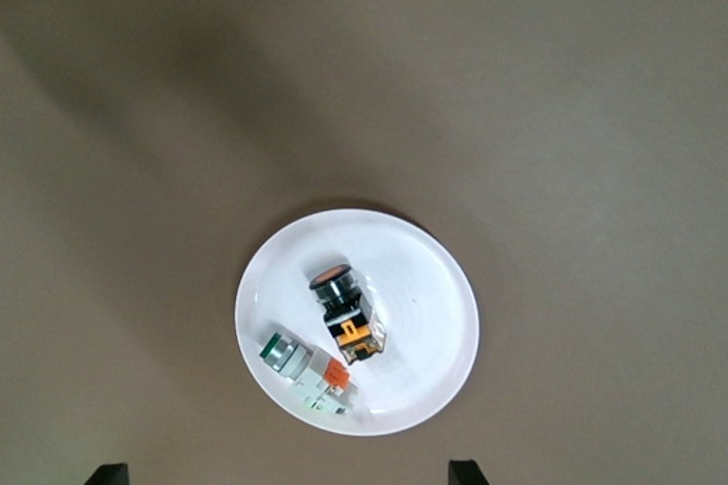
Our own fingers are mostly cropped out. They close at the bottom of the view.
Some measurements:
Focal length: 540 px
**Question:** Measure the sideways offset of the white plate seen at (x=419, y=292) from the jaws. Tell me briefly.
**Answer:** Maybe 0.083 meters right.

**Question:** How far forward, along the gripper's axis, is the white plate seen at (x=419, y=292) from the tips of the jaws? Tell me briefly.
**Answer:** About 0.237 meters along the axis.

